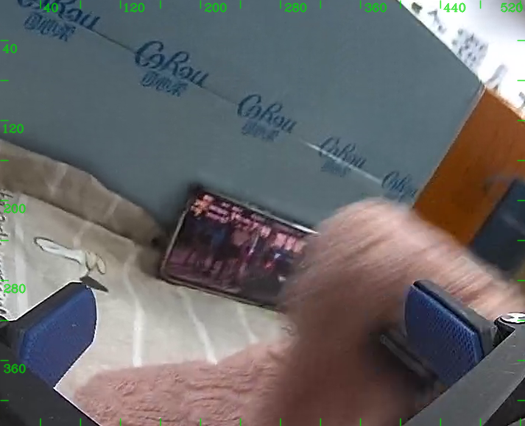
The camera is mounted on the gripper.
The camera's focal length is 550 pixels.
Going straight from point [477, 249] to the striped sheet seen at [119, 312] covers 402 millimetres.
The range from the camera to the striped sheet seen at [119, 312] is 302 millimetres.
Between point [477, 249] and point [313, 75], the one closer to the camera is point [313, 75].
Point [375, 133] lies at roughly 457 millimetres from the camera.
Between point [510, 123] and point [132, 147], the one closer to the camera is point [132, 147].
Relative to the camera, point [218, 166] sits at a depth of 400 millimetres.
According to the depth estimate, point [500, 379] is 79 millimetres from the camera.
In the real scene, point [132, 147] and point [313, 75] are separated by 143 millimetres, point to point.
